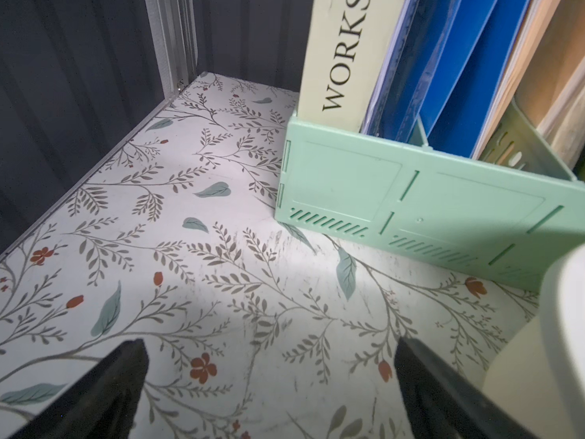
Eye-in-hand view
<question>alignment move for the mint-green file organiser at (489, 221)?</question>
<answer>Right: 143 mm, then up: 1 mm.</answer>
<question>How much farther forward along the approach axis is the mint-green file organiser at (489, 221) than the fingertips?</question>
<answer>85 mm.</answer>
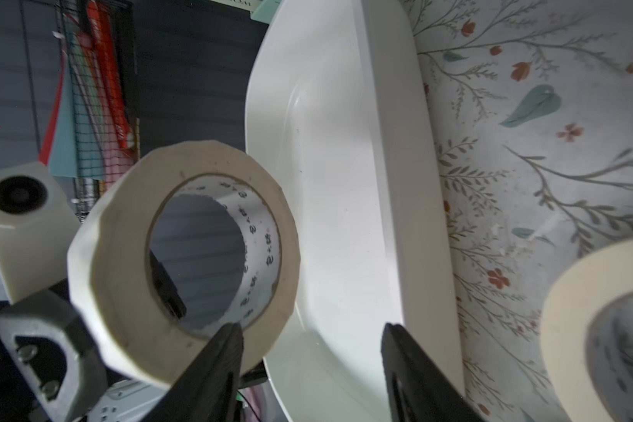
<question>alignment move for the cream art tape roll at (149, 349)?</question>
<answer>Left: 67 mm, then down: 12 mm.</answer>
